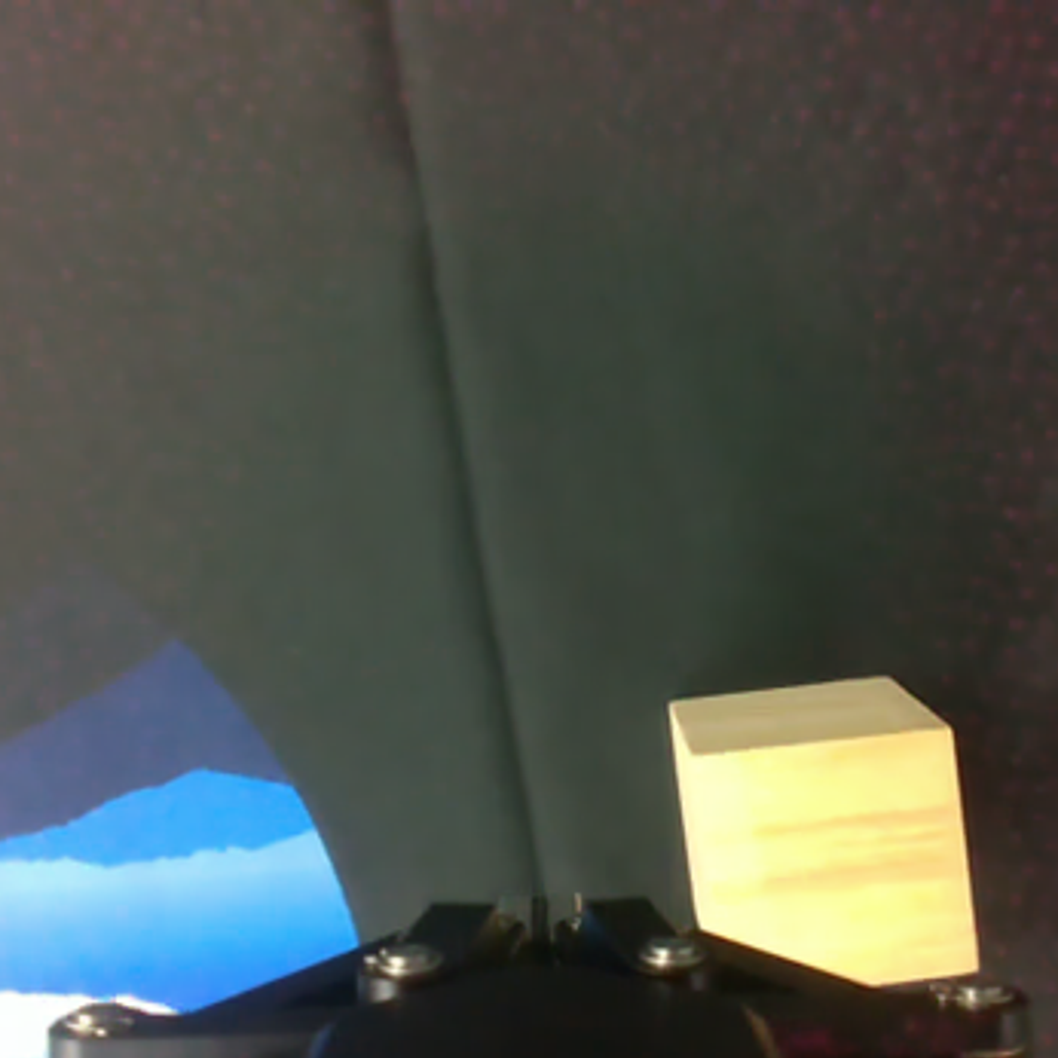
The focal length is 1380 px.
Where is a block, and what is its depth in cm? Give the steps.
Location: (817, 765)
Edges: (688, 853), (961, 821)
Size in the image = √((961 − 688)² + (853 − 821)²) = 275 px
Real size ≈ 6.3 cm
Depth = focal length × real size / size in the image = 1380 × 6.3 / 275 = 31.6 cm
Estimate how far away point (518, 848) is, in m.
0.376
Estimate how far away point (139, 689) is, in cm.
37.2
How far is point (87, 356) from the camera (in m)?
0.364
